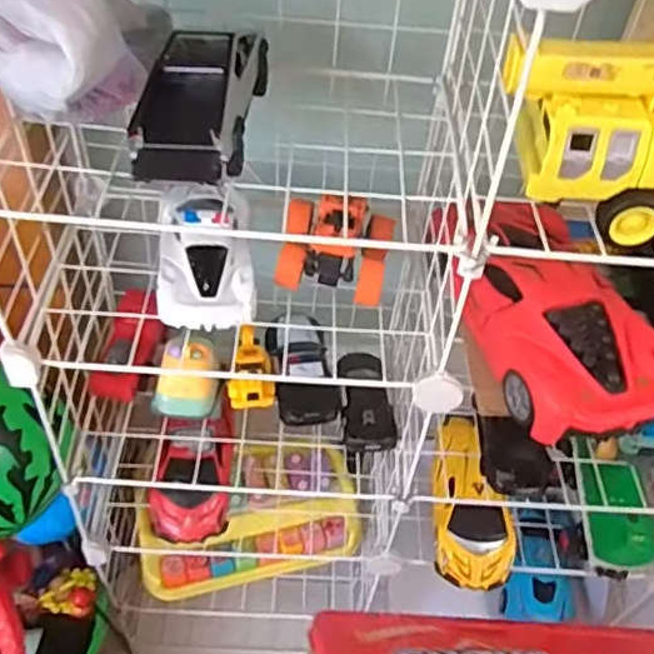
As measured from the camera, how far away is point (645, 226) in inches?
17.19

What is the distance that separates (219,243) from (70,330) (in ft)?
0.540

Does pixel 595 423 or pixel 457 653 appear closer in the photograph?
pixel 457 653

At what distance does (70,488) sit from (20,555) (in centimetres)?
21.5

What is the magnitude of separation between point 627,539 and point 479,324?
31.6 cm

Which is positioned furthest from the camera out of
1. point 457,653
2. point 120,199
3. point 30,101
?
point 120,199

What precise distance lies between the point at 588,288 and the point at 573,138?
14.7 cm

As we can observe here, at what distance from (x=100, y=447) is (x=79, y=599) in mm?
176

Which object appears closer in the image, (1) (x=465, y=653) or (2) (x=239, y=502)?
(1) (x=465, y=653)

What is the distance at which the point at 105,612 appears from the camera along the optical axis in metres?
0.803

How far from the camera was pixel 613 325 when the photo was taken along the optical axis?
0.507 metres

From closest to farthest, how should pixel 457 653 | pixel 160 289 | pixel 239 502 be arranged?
pixel 457 653
pixel 160 289
pixel 239 502

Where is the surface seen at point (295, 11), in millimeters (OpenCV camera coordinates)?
(-23, -234, 531)

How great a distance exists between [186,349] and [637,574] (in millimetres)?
535

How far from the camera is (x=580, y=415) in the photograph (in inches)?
18.50

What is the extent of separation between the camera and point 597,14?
0.566 meters

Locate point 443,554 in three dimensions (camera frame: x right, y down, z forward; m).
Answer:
(0.120, 0.234, 0.738)

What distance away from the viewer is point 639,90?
0.400 m

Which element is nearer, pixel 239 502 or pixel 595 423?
pixel 595 423

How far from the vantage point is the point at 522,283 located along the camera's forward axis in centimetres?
52.5

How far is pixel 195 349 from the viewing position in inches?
26.52

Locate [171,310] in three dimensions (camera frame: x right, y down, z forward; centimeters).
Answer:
(-11.5, -1.2, 53.2)

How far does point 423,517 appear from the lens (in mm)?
789
